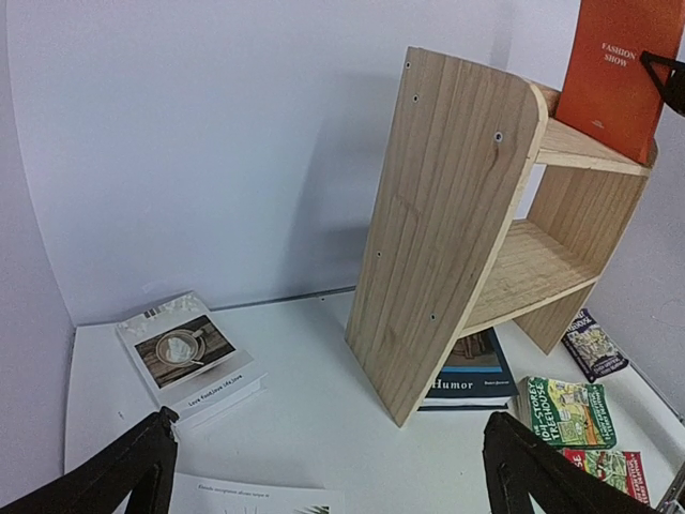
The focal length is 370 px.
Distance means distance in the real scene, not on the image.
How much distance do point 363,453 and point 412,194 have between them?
0.355 metres

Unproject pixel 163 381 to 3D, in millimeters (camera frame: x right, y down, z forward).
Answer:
(-239, 184, 456)

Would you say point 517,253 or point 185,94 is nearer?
point 185,94

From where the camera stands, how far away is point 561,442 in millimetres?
455

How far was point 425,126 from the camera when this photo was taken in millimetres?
375

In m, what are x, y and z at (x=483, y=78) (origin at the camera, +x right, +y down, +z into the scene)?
(0.138, -0.158, 0.289)

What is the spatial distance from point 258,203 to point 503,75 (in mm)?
428

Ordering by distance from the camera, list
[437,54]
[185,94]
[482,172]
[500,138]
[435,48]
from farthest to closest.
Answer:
[435,48]
[185,94]
[437,54]
[482,172]
[500,138]

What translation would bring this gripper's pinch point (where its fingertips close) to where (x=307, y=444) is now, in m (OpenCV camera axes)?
(-0.034, 0.216, 0.366)

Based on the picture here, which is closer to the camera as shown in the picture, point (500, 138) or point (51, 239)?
point (500, 138)

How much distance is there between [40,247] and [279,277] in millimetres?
440

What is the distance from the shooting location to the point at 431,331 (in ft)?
1.351

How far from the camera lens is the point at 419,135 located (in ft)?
1.272

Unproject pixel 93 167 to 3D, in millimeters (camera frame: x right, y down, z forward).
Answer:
(-346, -121, 442)

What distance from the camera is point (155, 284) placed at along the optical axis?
1.944 ft

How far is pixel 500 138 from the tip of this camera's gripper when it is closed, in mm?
287

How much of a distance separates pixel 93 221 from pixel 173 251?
0.480ft

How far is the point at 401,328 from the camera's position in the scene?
1.542 feet

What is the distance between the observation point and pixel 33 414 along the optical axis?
317 millimetres

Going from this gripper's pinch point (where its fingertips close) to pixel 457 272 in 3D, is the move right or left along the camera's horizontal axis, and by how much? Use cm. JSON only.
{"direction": "right", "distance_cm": 13.0}

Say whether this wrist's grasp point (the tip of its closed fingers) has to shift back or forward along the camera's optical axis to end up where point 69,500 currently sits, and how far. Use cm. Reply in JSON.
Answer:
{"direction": "back", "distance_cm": 4.7}

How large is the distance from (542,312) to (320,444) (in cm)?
51.6

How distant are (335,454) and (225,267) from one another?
36.7 cm

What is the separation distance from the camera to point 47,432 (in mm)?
341

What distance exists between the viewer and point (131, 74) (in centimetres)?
39.7

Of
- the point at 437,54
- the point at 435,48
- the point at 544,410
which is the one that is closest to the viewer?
the point at 437,54

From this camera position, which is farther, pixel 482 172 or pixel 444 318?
pixel 444 318
